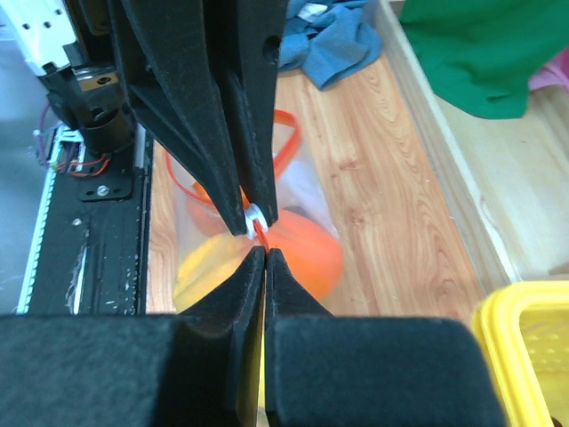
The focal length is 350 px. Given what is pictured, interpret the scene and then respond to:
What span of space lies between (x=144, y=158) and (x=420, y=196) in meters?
0.400

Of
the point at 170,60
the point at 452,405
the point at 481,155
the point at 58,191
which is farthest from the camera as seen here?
the point at 481,155

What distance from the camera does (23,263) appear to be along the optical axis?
41.3cm

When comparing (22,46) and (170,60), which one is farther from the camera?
(22,46)

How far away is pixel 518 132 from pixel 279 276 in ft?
2.014

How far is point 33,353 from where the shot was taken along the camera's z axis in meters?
0.031

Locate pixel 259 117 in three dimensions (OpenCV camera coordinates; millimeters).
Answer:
(-9, -35, 130)

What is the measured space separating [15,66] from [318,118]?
1.687ft

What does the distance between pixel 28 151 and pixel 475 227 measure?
0.619 meters

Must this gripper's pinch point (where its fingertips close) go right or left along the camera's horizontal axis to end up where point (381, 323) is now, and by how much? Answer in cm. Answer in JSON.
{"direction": "right", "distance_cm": 1.6}

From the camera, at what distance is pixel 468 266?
1.462ft

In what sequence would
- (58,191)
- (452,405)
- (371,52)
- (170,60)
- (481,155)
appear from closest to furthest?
1. (452,405)
2. (170,60)
3. (58,191)
4. (481,155)
5. (371,52)

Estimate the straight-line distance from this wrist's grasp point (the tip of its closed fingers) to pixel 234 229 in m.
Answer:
0.020

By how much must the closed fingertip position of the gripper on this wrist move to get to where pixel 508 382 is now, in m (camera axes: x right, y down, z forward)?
(0.113, 0.061, 0.012)

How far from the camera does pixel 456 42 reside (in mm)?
576

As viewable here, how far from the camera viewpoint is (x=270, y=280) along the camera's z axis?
105mm

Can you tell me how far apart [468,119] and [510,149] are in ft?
0.263

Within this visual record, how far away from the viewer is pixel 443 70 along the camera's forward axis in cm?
59.5

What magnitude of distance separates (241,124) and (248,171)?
22 millimetres

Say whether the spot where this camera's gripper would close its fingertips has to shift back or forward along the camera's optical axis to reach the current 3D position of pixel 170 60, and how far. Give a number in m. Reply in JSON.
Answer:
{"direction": "back", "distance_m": 0.049}

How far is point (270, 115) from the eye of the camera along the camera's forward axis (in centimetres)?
13.3

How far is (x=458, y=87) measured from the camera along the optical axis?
587 millimetres

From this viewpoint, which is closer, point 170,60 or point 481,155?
point 170,60

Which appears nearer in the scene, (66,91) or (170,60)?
(170,60)

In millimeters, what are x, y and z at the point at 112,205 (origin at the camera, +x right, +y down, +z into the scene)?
(-225, -7, 458)

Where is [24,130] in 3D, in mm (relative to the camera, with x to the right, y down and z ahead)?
(-383, -120, 508)

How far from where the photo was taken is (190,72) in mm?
106
